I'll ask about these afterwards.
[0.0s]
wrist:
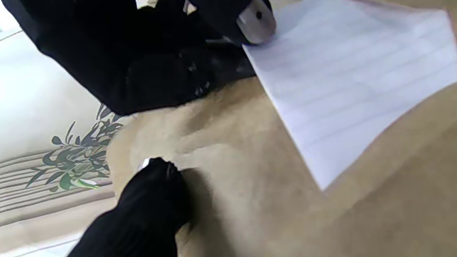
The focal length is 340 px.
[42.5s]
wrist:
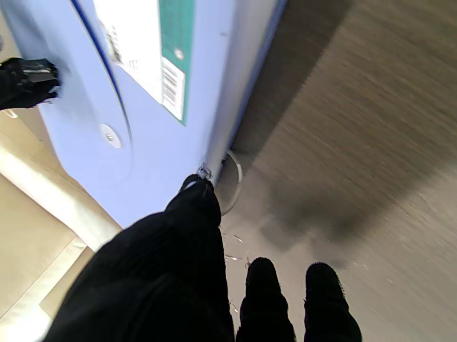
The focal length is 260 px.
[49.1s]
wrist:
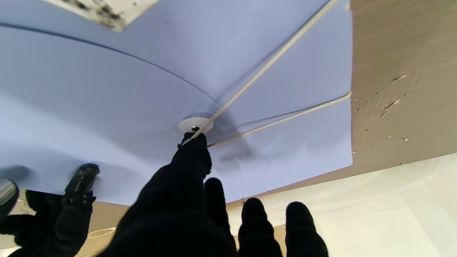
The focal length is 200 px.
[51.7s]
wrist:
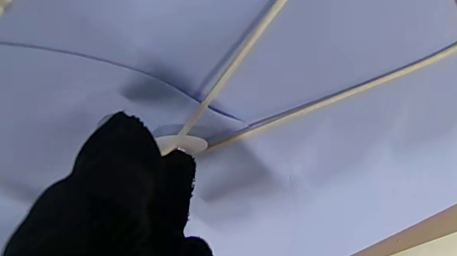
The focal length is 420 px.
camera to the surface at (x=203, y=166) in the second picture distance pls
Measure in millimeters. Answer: 154
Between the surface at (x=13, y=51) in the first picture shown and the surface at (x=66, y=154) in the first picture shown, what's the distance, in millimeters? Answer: 484
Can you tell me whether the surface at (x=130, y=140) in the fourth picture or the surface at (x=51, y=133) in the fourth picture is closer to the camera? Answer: surface at (x=130, y=140) in the fourth picture
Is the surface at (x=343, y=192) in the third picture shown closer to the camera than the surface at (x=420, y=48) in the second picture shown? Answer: no
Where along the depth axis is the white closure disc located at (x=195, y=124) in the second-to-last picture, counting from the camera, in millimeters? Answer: 130
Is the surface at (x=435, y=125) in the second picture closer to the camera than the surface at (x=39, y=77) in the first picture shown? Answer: yes
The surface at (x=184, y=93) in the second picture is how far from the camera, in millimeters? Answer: 128
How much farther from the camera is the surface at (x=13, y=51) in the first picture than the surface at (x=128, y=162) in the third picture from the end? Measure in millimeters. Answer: 808
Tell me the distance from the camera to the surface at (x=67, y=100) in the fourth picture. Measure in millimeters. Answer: 115
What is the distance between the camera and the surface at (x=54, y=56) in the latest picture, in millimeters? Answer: 103
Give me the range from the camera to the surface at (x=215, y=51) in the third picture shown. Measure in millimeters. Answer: 90
